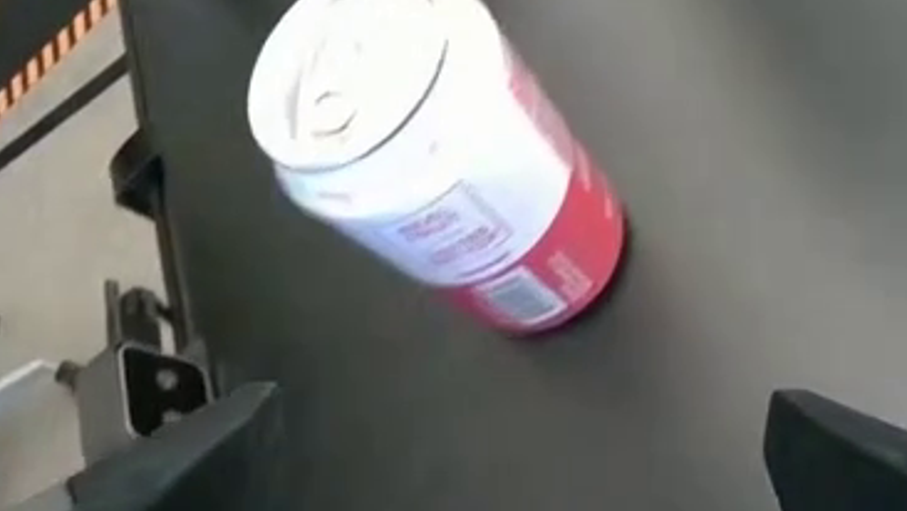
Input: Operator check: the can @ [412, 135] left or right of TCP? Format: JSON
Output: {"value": "left"}
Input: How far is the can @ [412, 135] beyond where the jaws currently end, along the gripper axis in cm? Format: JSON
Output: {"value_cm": 8.2}
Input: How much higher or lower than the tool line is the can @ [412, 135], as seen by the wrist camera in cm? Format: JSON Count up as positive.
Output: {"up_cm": 2.2}
